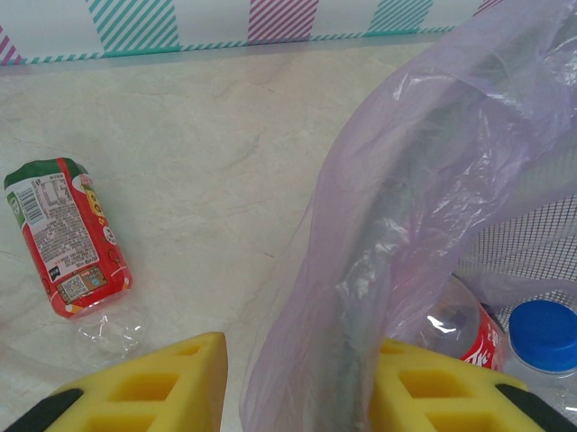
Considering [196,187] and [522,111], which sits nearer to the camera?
[522,111]

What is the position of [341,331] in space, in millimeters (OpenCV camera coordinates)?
(10, 20, 60)

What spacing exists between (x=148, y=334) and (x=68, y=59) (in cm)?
33.5

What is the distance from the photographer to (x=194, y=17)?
1.345ft

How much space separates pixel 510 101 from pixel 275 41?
451mm

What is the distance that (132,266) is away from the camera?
0.327m

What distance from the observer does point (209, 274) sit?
0.337m

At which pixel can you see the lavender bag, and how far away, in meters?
[423,179], 0.071 meters

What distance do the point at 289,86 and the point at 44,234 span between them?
0.307m

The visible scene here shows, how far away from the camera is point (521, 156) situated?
8.8cm

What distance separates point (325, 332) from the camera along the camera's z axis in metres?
0.062

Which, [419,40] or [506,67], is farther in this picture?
[419,40]

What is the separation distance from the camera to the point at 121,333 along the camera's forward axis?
1.003 ft

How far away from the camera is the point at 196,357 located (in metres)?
0.074

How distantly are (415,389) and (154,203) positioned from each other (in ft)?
1.067

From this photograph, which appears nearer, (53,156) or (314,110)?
(53,156)

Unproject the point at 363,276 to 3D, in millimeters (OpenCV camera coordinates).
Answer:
(14, 11, 63)

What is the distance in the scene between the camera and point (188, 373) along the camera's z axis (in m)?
0.068
